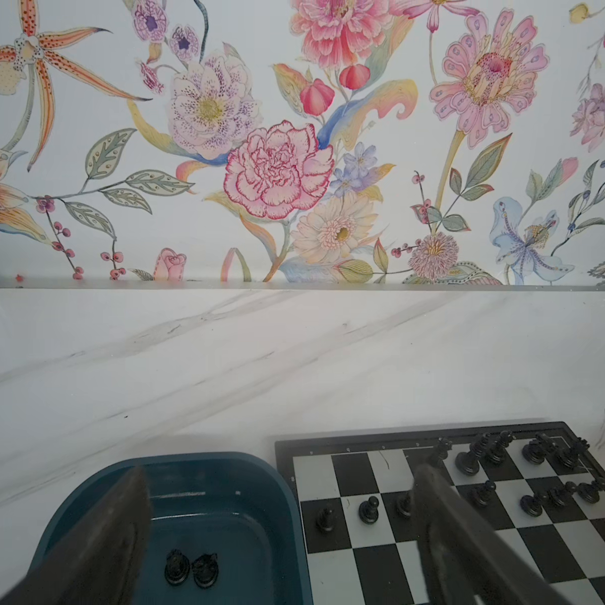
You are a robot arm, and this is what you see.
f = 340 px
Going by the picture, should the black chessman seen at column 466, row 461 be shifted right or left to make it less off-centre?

left

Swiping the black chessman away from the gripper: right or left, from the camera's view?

right

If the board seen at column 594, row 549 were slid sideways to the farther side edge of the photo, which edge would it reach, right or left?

left

